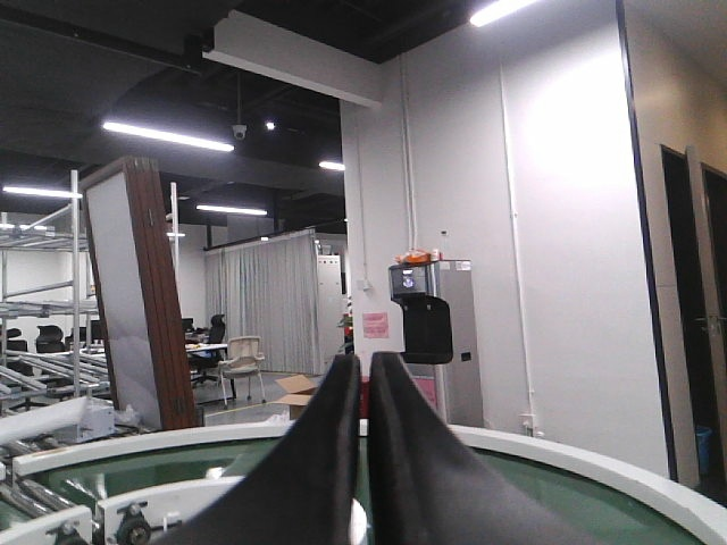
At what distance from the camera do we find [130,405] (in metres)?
2.224

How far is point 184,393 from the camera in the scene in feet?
6.743

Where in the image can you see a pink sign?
(375, 327)

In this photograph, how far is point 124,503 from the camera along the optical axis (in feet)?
3.488

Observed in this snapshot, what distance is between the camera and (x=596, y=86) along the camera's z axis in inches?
128.07

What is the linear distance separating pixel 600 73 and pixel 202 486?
3.091 metres

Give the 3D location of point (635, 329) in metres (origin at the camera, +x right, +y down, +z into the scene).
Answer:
(1.478, 0.396, 3.085)

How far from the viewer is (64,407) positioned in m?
1.852

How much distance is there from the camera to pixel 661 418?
3001 mm

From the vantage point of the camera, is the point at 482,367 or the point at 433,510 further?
the point at 482,367

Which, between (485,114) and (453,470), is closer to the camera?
(453,470)

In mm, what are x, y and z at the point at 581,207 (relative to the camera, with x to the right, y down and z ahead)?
(1270, -293, 3305)

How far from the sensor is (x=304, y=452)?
79mm

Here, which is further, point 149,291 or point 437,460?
point 149,291

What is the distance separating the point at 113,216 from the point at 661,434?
2888mm

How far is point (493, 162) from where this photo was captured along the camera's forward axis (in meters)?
3.744

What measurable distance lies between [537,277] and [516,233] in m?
0.317

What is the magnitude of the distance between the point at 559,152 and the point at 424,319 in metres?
1.324
